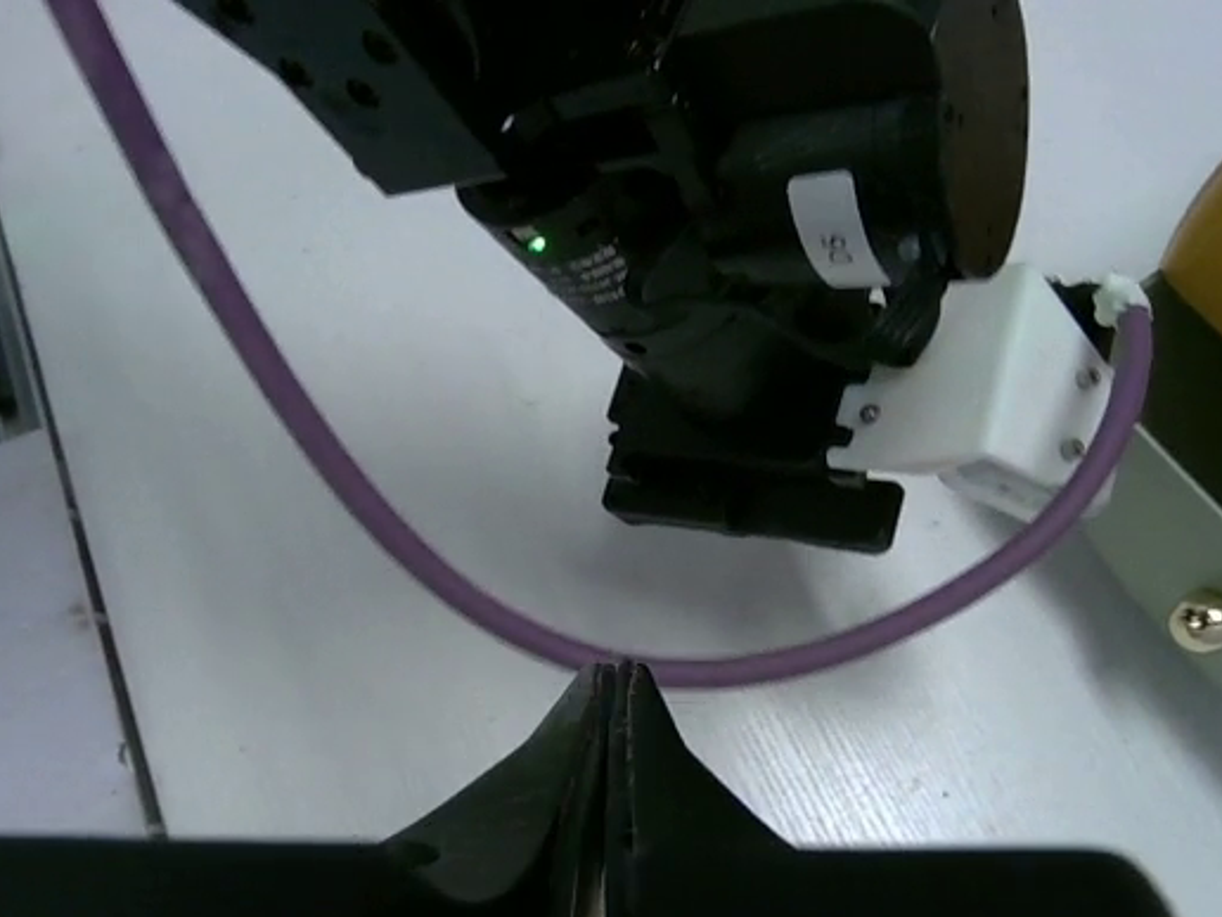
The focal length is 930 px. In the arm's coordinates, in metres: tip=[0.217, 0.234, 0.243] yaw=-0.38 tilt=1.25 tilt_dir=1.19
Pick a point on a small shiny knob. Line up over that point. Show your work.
Small shiny knob: at (1194, 621)
Spot straight below the gripper: (639, 832)
Error right in the image ≈ 0.196 m
Error up in the image ≈ 0.067 m
Image right, in the arm's axes = (cos(yaw), sin(yaw)) = (cos(-0.38), sin(-0.38)) = (0.929, -0.371)
Image up, in the arm's axes = (-sin(yaw), cos(yaw)) = (0.371, 0.929)
Move = error right × image right + error up × image up = 0.196 × (0.929, -0.371) + 0.067 × (0.371, 0.929) = (0.207, -0.010) m
Goal = tip + move = (0.217, 0.234) + (0.207, -0.010) = (0.424, 0.224) m
Length of the move = √(0.207² + (-0.010)²) = 0.207 m
Lined up already (within 0.02 m)? 0.207 ≥ 0.02, so no
